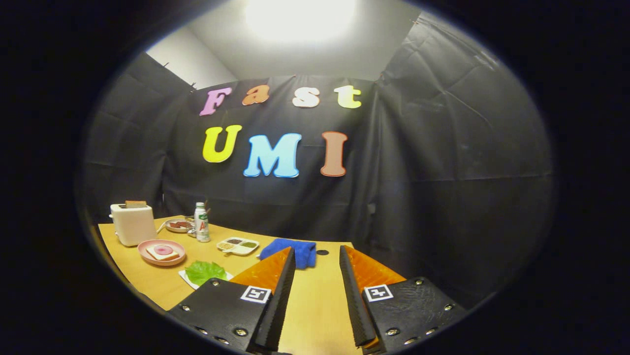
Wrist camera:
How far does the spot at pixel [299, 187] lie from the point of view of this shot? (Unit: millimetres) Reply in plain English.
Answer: The spot at pixel [299, 187] has a depth from the camera of 674 millimetres.
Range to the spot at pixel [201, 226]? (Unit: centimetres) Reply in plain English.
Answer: The camera is separated from the spot at pixel [201, 226] by 40.7 centimetres.
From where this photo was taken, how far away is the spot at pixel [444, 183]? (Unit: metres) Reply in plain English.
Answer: The depth of the spot at pixel [444, 183] is 0.389 metres.
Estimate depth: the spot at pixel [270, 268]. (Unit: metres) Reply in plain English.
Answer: Measured from the camera, the spot at pixel [270, 268] is 0.090 metres away.
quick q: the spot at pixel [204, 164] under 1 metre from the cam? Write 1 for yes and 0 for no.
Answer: 1
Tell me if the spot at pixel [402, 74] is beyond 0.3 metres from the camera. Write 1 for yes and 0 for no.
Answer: 1
